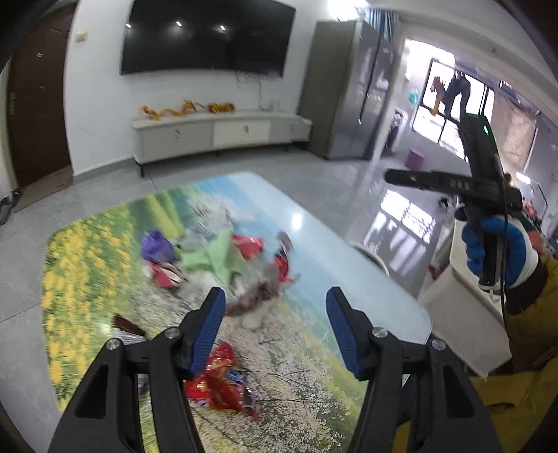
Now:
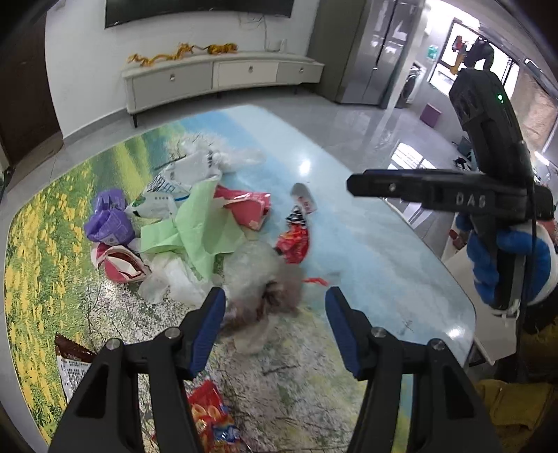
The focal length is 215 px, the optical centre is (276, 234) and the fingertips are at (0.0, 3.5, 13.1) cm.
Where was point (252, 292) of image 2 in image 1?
[253, 289]
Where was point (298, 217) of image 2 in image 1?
[282, 253]
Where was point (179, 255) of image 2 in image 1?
[208, 271]
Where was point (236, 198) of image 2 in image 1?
[242, 241]
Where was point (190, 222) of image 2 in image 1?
[216, 251]
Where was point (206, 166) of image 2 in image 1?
[225, 220]
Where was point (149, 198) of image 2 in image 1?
[189, 237]
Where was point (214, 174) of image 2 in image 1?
[230, 225]
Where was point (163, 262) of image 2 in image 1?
[198, 274]
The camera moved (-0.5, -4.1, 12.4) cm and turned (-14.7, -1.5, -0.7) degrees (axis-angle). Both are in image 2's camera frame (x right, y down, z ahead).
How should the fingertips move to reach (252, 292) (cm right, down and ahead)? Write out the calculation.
Match in image 1: (253, 289)
Lens distortion: small
Without the rotation = (253, 289) rotated by (14.7, 1.5, 0.7) degrees = (259, 232)
Disparity in y = 232 - 292 = -60 px
Pixels from centre = 232 - 234 = -2 px
Depth = (focal length * move down - pixels from centre * move ahead) / disparity = (215 * (-4.1) - (-2) * 12.4) / (-60) = (-881.5 - (-24.8)) / (-60) = -856.7 / (-60) = 14.3 cm
Right of the camera = (x - centre x) * depth / focal length = (252 - 276) * 14.3 / 215 = -1.6 cm
Down from the camera = (y - centre y) * depth / focal length = (292 - 234) * 14.3 / 215 = 3.9 cm
Offset = (right, down, depth) - fingertips = (-1.6, 3.9, 14.3) - (0.0, 3.5, 13.1) = (-1.6, 0.4, 1.2) cm
Between the fingers? maybe
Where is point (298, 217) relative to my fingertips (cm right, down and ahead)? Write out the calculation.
Match in image 1: (282, 253)
Lens distortion: small
Without the rotation = (282, 253) rotated by (14.7, 1.5, 0.7) degrees = (288, 198)
Disparity in y = 198 - 217 = -19 px
Pixels from centre = 198 - 234 = -36 px
Depth = (focal length * move down - pixels from centre * move ahead) / disparity = (215 * (-4.1) - (-36) * 12.4) / (-19) = (-881.5 - (-446.4)) / (-19) = -435.1 / (-19) = 22.9 cm
Right of the camera = (x - centre x) * depth / focal length = (298 - 276) * 22.9 / 215 = 2.3 cm
Down from the camera = (y - centre y) * depth / focal length = (217 - 234) * 22.9 / 215 = -1.8 cm
Offset = (right, down, depth) - fingertips = (2.3, -1.8, 22.9) - (0.0, 3.5, 13.1) = (2.3, -5.3, 9.8) cm
Between the fingers? no
